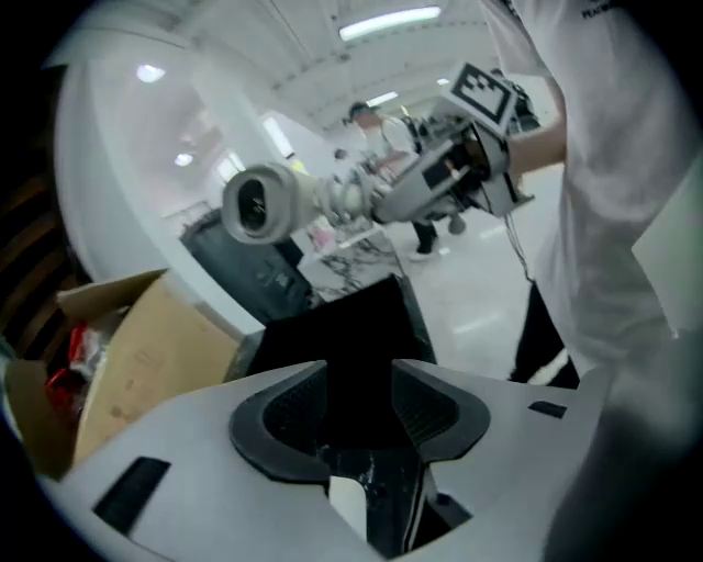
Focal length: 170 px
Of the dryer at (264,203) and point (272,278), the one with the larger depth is point (272,278).
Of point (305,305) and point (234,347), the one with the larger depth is point (305,305).
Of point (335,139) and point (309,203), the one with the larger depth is point (335,139).
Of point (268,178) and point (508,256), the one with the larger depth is point (508,256).
